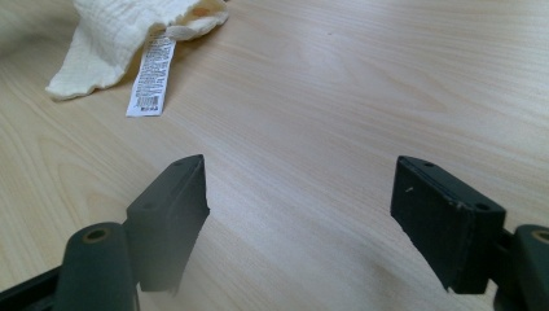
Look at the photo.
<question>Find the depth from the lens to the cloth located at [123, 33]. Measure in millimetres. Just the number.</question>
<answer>229</answer>
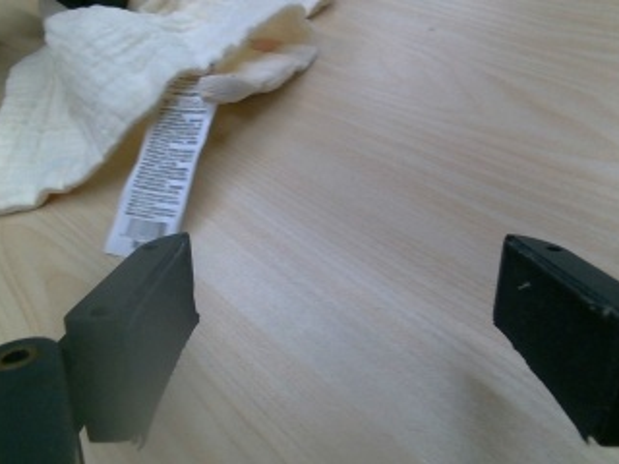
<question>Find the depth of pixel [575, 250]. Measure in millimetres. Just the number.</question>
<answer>136</answer>
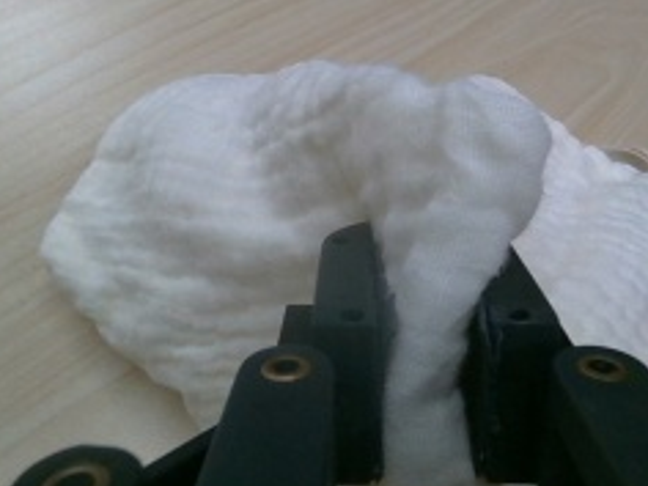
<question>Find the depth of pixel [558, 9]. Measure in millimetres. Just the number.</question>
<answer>270</answer>
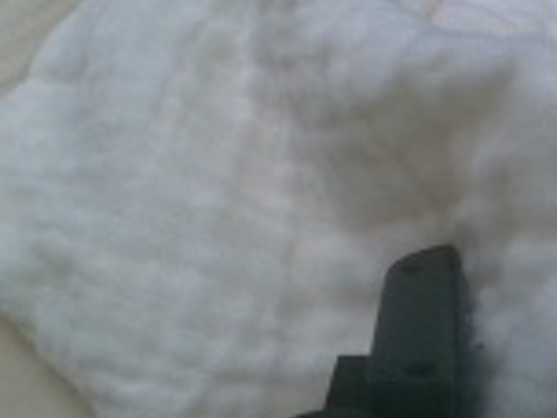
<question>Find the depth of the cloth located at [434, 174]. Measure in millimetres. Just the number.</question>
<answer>94</answer>
